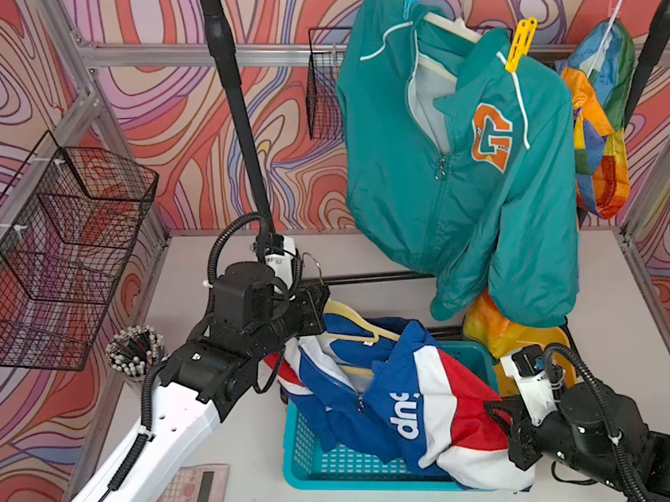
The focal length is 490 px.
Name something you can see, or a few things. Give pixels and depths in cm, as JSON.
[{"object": "teal green jacket", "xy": [466, 178], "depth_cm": 74.0}, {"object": "cup of pencils", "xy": [130, 351], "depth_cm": 81.7}]
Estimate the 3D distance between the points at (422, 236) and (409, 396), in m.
0.272
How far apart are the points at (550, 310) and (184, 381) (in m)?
0.523
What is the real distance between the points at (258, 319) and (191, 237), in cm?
76.4
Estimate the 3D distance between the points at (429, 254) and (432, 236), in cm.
3.8
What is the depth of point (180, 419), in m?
0.481
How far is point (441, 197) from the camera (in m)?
0.789
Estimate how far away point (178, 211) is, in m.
1.211
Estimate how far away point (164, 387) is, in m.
0.504
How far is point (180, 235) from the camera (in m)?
1.247
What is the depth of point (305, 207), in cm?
120.8
